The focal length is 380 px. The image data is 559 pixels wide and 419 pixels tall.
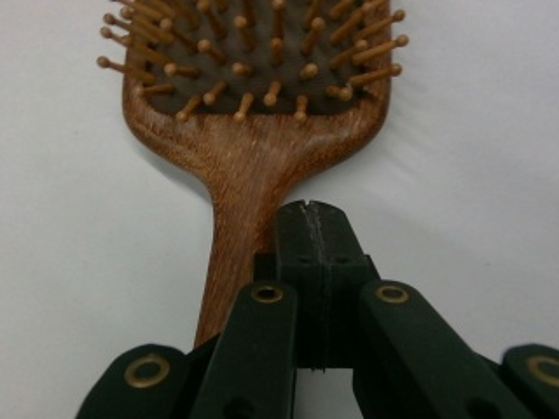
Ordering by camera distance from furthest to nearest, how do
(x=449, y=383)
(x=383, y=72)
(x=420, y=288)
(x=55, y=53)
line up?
(x=55, y=53) > (x=420, y=288) > (x=383, y=72) > (x=449, y=383)

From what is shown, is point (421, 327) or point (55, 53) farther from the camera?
point (55, 53)

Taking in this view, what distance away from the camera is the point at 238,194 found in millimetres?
105

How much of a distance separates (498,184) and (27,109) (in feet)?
0.533

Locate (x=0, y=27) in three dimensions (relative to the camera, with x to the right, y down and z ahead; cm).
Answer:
(-10.6, -7.0, 14.2)

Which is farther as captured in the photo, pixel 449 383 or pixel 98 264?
pixel 98 264

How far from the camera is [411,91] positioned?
12.8 cm

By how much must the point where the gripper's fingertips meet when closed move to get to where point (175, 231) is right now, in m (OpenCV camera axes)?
(-0.041, 0.001, 0.009)

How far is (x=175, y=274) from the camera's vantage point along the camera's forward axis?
119 millimetres

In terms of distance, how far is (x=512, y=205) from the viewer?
117mm

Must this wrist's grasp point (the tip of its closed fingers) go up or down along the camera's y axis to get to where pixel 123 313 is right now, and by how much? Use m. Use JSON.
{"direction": "down", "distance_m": 0.026}

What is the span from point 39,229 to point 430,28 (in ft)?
0.492

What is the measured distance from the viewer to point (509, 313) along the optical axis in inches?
4.35

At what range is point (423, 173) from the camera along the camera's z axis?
0.121 meters

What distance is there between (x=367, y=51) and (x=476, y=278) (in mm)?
73

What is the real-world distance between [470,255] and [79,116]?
13.8 centimetres

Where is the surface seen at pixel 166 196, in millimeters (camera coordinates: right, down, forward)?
(-37, -4, 125)

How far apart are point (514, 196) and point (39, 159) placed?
0.515 ft

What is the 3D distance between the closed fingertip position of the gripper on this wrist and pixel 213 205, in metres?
0.029

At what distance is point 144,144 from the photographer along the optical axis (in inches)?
4.86

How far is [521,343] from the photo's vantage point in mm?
109

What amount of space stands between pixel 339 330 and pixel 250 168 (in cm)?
5.4

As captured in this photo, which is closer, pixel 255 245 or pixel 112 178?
pixel 255 245

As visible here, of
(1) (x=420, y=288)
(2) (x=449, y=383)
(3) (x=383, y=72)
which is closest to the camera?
(2) (x=449, y=383)

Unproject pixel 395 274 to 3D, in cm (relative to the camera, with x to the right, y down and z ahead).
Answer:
(3.5, 2.0, 11.5)

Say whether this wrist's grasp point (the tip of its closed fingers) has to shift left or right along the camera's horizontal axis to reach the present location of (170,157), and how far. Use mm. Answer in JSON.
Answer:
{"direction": "left", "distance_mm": 43}

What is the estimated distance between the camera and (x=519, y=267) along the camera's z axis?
0.113 meters
